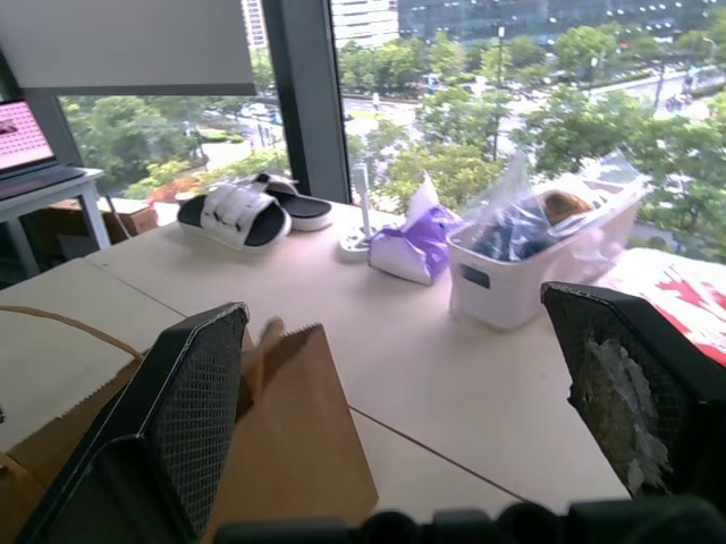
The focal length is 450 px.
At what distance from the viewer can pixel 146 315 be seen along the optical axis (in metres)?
0.563

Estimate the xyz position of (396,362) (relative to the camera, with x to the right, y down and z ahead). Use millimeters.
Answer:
(37, 86, 431)

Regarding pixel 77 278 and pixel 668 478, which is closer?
pixel 668 478

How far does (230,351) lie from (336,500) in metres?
0.206

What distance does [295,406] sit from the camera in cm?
23.2

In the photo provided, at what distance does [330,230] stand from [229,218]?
156mm

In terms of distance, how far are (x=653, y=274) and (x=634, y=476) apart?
474mm

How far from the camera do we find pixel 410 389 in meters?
0.397

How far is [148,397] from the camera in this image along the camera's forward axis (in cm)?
6.5

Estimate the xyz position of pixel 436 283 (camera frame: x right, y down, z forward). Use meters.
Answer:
(0.094, 0.013, 0.538)

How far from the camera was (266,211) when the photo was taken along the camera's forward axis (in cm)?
70.9

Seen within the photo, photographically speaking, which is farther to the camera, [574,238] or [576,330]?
[574,238]

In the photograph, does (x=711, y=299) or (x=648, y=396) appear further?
(x=711, y=299)

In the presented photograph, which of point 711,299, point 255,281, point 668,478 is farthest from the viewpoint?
point 255,281

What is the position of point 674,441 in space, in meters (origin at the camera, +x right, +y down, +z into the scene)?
(0.044, 0.024, 0.062)

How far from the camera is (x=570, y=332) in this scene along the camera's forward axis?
3.55 inches

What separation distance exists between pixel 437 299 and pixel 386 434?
0.194 meters

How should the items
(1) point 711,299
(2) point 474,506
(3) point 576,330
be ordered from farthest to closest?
(1) point 711,299 → (2) point 474,506 → (3) point 576,330

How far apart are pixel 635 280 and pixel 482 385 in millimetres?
212

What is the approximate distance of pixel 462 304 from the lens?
1.514 ft

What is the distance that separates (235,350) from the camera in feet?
0.317

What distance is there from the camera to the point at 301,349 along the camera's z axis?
0.784ft
